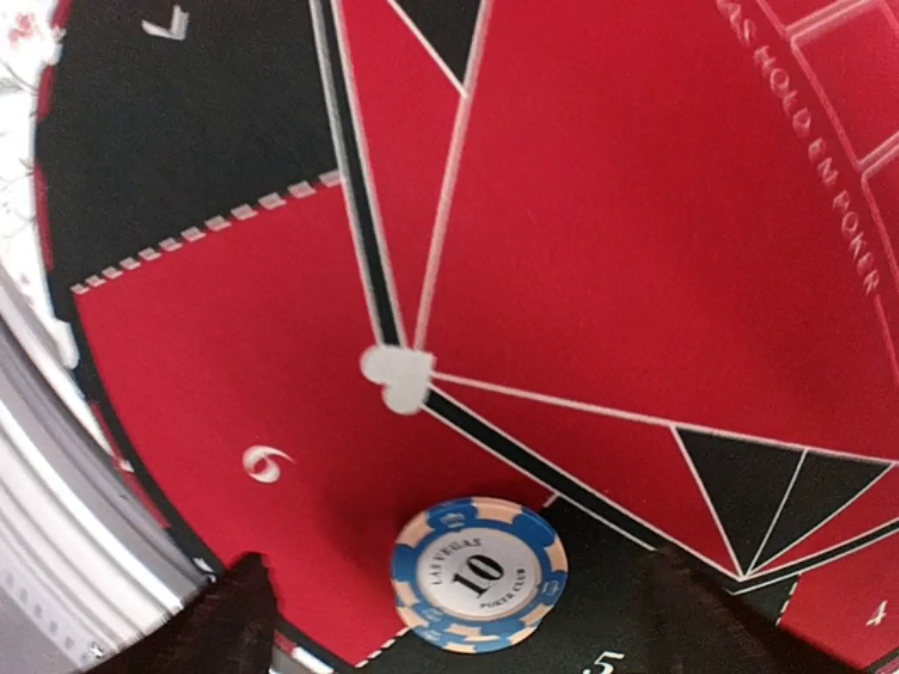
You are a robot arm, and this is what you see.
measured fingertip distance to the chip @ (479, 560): 0.7 cm
